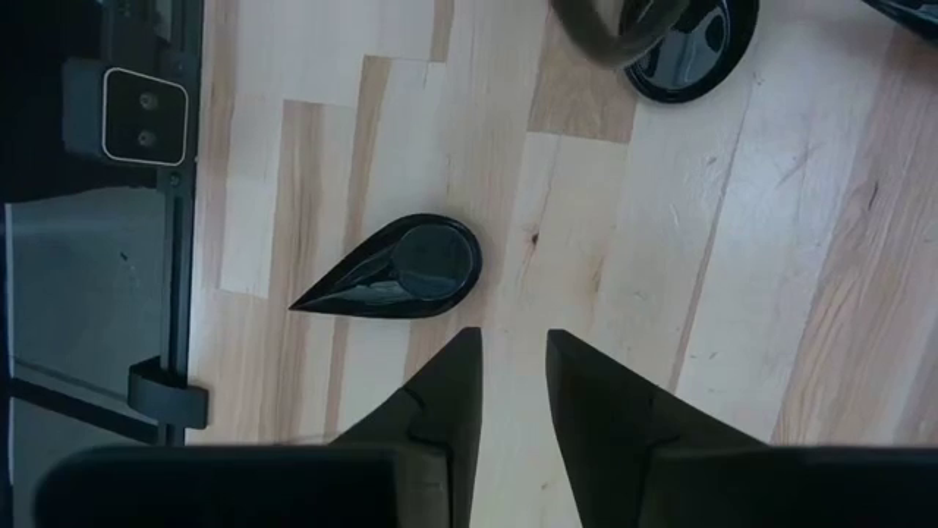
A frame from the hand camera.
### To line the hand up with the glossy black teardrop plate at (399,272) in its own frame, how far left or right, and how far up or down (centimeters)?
Left: 4.6cm and down: 2.9cm

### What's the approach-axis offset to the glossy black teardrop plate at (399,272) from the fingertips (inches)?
4.8in

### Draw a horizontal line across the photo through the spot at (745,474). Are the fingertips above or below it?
Above

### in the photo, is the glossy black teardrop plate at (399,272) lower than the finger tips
No

